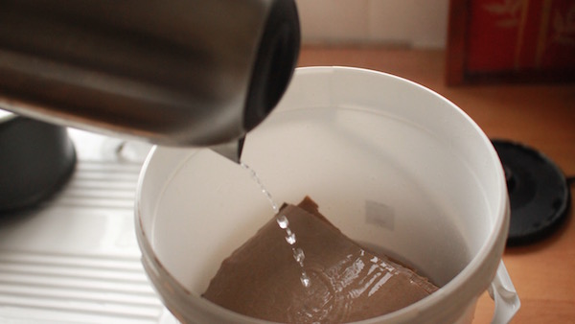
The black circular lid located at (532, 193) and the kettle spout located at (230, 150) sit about 47 cm from each other.
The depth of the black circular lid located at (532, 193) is 116 cm.
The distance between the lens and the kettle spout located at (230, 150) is 84 cm.
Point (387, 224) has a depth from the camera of 113 cm.
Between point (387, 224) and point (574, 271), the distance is 22 cm.
